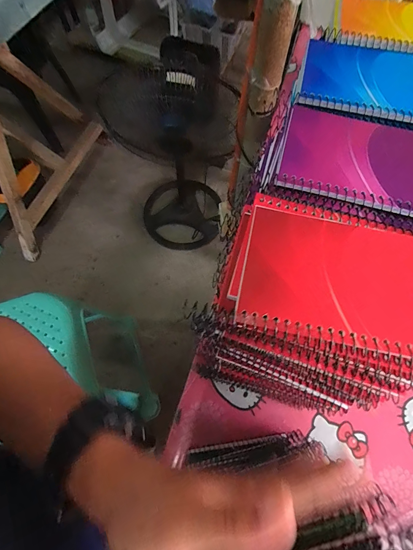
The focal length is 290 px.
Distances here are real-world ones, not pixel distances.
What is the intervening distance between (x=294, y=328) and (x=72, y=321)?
0.68 meters

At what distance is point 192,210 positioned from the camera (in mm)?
1435

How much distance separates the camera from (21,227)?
1.30 m

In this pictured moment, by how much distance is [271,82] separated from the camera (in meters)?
0.55

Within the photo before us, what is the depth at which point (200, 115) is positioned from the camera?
1.31 m

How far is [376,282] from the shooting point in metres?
0.18

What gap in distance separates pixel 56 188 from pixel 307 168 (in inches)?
51.01

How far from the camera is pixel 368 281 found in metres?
0.18

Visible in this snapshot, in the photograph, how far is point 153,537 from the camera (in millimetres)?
140

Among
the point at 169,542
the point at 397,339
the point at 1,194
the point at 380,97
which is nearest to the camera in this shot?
the point at 169,542

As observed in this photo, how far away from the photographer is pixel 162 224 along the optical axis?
145.3 cm

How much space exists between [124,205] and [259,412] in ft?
4.41

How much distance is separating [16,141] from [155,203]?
0.62m

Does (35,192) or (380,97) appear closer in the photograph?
(380,97)

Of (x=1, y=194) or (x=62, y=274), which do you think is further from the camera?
(x=62, y=274)

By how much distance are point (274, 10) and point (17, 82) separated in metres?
1.07

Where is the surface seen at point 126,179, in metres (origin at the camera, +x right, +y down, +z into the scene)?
(-0.428, -0.522, 1.587)

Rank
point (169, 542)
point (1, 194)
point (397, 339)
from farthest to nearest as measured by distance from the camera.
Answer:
point (1, 194)
point (397, 339)
point (169, 542)

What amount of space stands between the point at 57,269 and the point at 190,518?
1476 millimetres

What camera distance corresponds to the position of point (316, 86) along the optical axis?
0.797ft

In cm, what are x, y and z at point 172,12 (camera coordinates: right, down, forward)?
(-17.9, -141.1, 151.2)

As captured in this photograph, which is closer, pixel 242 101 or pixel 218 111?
pixel 242 101

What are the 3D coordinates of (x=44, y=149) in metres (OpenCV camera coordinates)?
(-0.688, -0.545, 1.268)
